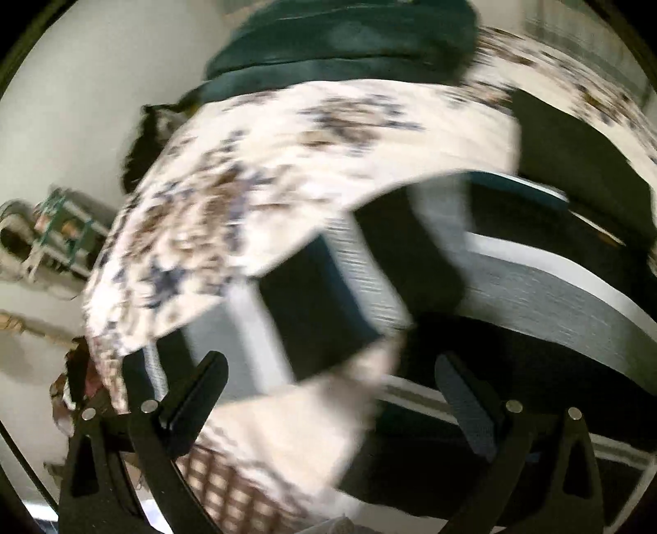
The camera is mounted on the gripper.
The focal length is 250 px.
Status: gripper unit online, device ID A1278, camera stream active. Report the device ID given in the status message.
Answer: A1278
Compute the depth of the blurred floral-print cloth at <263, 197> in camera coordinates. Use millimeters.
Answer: 322 millimeters.
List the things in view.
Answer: In view are floral-print bedding, a striped cloth, a dark green cloth, a brown checked cloth, two black gripper jaws, and some blurry items on the left.
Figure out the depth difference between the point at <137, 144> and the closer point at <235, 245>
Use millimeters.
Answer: 633 millimeters.
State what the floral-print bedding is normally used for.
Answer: It is normally used to cover a bed and keep a sleeper warm and comfortable.
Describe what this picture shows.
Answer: A blurry wide-angle view from a gripper with two black jaws shows a striped cloth in black, grey and white lying across floral-print bedding, with a dark green cloth at the top.
